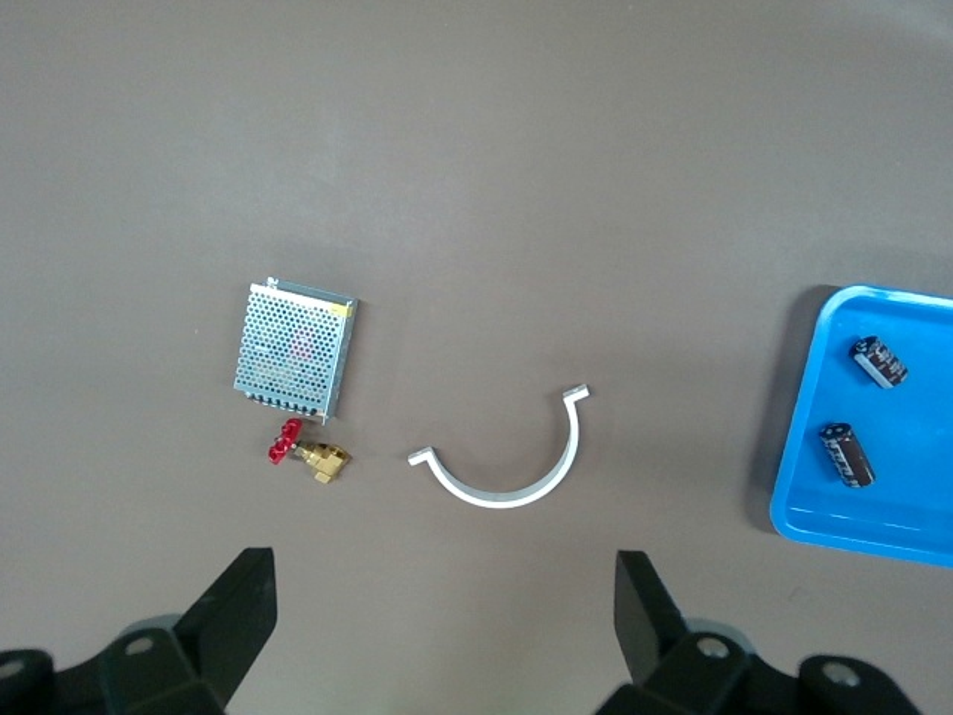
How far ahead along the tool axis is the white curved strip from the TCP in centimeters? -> 43.3 centimeters.
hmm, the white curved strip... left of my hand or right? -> Right.
